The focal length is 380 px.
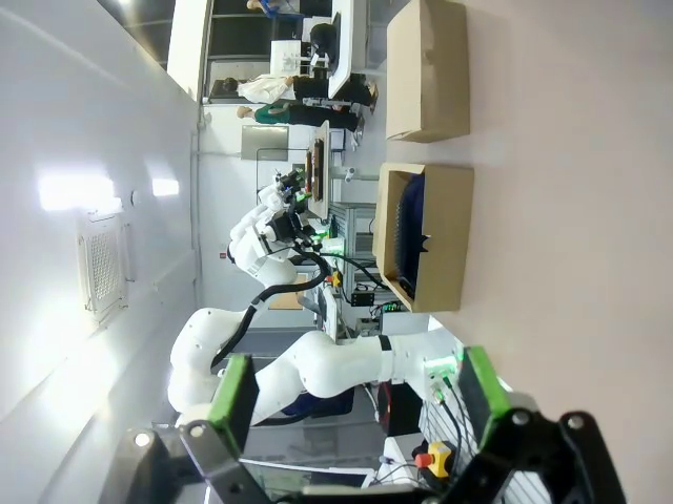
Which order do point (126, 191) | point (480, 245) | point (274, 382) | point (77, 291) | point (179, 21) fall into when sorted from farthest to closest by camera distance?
1. point (179, 21)
2. point (126, 191)
3. point (77, 291)
4. point (274, 382)
5. point (480, 245)

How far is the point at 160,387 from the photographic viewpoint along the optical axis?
3.781 meters

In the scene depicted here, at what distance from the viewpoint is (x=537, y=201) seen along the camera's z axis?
0.409 metres

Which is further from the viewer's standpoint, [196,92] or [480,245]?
[196,92]

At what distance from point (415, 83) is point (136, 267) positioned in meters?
3.500

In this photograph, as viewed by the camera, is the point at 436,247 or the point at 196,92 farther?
the point at 196,92

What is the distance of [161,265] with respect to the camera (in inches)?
163.21

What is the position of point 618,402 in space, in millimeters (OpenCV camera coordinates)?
(269, 137, 271)

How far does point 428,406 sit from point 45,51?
2.673m

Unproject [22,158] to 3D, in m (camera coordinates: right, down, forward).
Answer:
(-1.738, -0.561, 1.516)

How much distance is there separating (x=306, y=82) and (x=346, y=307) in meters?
2.779

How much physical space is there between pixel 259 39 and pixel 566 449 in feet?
22.268

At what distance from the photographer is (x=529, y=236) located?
0.429 m

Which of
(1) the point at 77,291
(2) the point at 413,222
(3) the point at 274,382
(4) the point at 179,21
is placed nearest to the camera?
(2) the point at 413,222

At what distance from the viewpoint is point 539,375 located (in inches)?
15.74

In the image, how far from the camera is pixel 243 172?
5.767 metres

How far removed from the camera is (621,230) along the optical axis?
0.919 feet

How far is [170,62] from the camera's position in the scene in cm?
515.5

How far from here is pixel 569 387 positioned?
346 millimetres

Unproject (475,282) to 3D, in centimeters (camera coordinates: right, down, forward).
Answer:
(21.8, 3.7, 56.6)

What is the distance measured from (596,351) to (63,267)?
2671 millimetres

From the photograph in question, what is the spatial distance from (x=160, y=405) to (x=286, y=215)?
12.664ft

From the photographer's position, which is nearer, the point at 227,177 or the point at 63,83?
the point at 63,83
